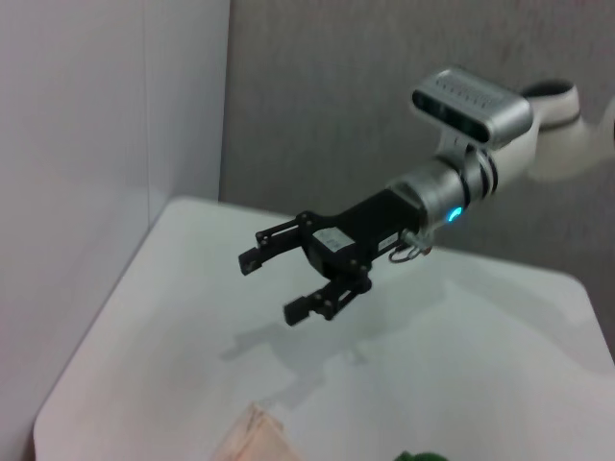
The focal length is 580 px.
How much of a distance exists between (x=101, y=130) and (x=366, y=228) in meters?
0.272

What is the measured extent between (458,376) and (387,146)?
20.32 inches

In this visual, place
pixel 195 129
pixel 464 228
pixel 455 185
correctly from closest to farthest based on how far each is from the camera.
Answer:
pixel 455 185
pixel 195 129
pixel 464 228

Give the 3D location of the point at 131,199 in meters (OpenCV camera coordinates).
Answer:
(-0.192, -0.038, 0.664)

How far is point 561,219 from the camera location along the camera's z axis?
107.3 centimetres

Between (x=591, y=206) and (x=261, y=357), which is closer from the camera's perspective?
(x=261, y=357)

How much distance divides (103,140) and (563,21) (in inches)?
27.53

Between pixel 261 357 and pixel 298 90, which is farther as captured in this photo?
pixel 298 90

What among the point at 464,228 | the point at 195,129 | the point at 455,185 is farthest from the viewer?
the point at 464,228

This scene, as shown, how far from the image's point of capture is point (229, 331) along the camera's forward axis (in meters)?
0.631

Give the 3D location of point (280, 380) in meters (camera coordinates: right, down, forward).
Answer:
(-0.021, 0.149, 0.589)

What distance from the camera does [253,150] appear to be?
3.572 ft

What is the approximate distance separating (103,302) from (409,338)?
33.8 centimetres

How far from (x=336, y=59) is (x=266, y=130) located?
0.603ft

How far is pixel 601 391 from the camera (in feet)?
2.082

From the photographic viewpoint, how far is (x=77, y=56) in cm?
48.2

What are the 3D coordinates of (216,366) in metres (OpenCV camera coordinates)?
(-0.085, 0.135, 0.593)

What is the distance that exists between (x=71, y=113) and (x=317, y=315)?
33.6 cm

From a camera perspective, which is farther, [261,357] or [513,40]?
[513,40]

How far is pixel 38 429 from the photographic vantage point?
512 millimetres

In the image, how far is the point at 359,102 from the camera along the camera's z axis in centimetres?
100.0

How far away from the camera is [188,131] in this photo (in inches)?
33.23

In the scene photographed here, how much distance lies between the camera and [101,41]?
52.0cm
